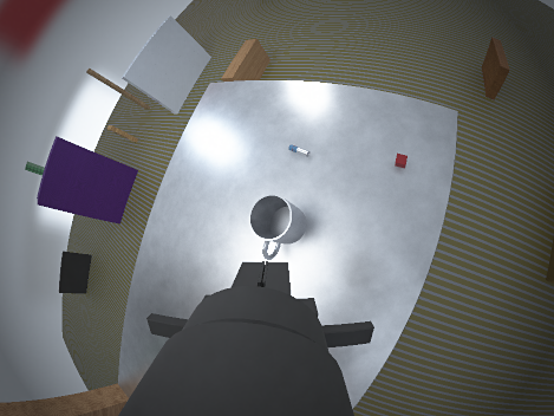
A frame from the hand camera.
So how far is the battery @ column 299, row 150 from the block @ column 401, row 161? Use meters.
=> ~0.223 m
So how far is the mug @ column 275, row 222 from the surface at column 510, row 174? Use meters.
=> ~1.484 m
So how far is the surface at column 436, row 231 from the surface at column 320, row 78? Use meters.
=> ~1.511 m
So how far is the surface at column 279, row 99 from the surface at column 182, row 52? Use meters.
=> ~2.064 m
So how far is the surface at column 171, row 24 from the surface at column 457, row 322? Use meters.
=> ~3.258 m
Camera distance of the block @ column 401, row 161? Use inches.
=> Roughly 15.4 in from the viewpoint.
